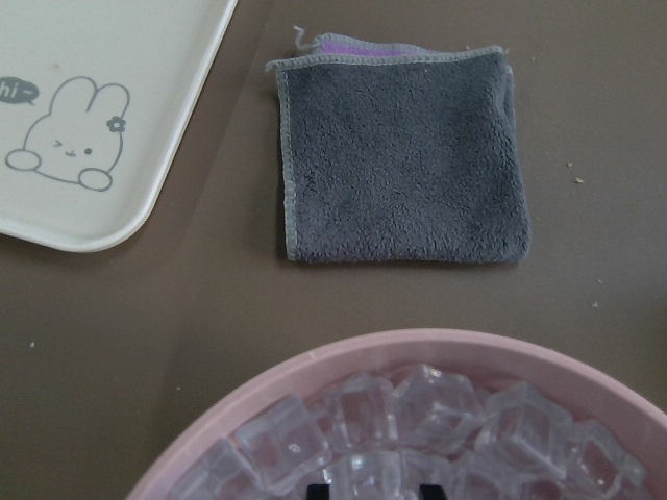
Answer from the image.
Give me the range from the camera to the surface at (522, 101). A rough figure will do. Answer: The camera is 27cm from the surface at (522, 101).
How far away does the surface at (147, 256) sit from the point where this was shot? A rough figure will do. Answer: Close to 25cm.
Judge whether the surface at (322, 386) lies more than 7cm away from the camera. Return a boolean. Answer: True
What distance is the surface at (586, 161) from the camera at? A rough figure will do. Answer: About 26cm from the camera.
